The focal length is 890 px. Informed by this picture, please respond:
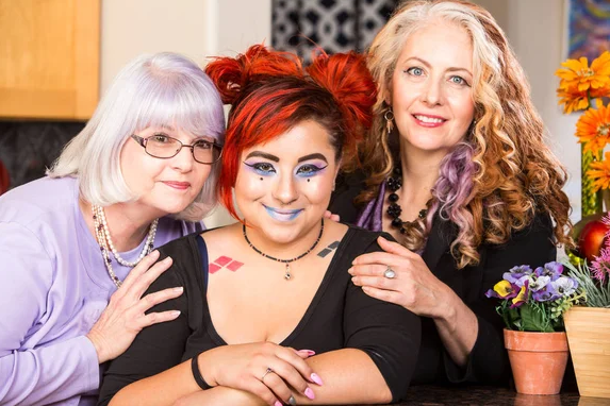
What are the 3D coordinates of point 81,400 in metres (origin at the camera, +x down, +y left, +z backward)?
(0.42, 0.48, -1.91)

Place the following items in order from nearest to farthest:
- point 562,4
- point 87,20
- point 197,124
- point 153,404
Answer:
1. point 153,404
2. point 197,124
3. point 87,20
4. point 562,4

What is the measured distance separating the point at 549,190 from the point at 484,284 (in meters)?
0.31

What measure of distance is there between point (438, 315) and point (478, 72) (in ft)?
2.07

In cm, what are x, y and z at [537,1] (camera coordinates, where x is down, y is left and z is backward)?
(-87, -100, -384)

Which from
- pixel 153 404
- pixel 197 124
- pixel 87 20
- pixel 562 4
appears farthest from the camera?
pixel 562 4

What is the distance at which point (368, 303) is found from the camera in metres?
1.69

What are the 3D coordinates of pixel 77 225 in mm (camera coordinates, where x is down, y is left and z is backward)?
(51, 507, -1976)

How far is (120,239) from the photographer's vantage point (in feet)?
6.67

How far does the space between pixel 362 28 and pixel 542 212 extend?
10.8 ft

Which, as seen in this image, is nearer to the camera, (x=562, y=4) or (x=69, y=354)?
(x=69, y=354)

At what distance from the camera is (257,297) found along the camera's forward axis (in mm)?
1722

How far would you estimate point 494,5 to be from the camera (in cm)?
402

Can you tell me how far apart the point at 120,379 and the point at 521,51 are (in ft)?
8.99

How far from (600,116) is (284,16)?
3400 mm

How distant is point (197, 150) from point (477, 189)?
680 mm

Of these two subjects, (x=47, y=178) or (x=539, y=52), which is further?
(x=539, y=52)

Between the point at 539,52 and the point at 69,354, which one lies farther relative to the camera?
the point at 539,52

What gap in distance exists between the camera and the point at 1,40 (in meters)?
2.86

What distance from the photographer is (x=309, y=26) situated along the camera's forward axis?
5242 millimetres

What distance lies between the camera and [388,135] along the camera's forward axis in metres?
2.36

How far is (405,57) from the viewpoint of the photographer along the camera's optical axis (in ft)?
7.15

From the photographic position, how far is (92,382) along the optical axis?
184cm
